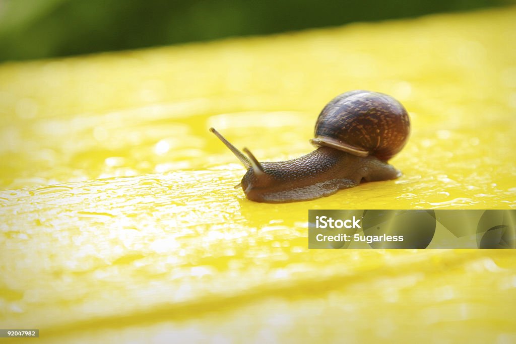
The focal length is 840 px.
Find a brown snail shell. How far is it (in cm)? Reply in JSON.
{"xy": [364, 125], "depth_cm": 18.6}
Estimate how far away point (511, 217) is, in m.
0.166
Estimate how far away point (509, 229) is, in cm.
16.1
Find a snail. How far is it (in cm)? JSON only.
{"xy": [336, 150], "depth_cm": 19.0}
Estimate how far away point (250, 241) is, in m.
0.161
